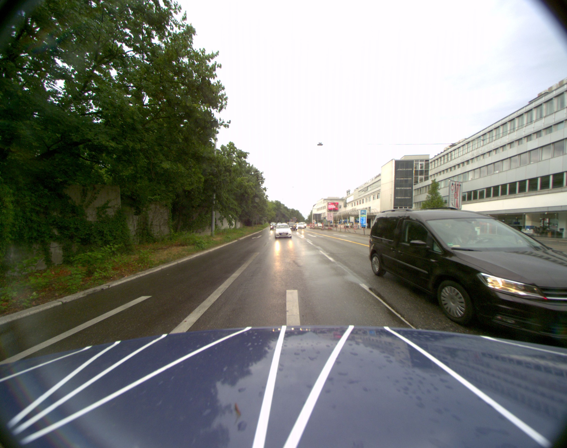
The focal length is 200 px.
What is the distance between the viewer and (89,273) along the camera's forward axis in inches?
230

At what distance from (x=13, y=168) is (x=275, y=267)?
889 centimetres

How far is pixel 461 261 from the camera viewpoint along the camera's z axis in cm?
312

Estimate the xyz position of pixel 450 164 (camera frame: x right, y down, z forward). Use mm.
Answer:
(37419, -13901, 45039)

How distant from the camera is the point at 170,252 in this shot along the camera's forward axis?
10.2 meters

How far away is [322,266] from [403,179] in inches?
2239

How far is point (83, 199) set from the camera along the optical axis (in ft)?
26.4

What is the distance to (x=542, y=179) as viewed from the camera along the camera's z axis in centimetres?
2435

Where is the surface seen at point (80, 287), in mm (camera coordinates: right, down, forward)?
(-5341, 1599, 5210)

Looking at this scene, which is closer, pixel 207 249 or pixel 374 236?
pixel 374 236

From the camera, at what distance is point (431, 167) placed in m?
52.4

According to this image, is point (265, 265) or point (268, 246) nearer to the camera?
point (265, 265)

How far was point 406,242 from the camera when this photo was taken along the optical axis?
4.29 metres

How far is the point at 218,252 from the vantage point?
12008 mm

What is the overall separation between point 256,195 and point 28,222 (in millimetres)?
30119

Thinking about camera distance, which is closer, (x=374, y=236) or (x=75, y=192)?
(x=374, y=236)

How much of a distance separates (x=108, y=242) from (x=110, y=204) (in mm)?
1723

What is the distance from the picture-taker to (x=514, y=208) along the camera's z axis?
2607 centimetres

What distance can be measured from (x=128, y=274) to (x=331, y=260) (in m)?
7.55

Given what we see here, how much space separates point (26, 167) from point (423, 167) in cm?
7095

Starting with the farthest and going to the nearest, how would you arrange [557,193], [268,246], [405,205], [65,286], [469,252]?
1. [405,205]
2. [557,193]
3. [268,246]
4. [65,286]
5. [469,252]

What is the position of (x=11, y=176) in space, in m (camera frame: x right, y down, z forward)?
(-8.08, -1.48, 5.89)

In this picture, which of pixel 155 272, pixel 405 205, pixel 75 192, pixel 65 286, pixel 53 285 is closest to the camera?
pixel 65 286
